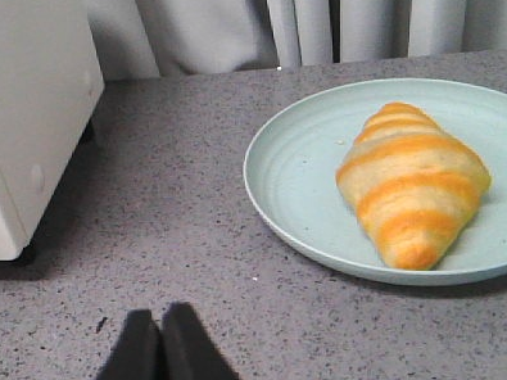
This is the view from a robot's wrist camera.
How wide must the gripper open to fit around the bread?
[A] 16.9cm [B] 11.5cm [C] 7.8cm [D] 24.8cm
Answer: C
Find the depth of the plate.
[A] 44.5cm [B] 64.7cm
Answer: A
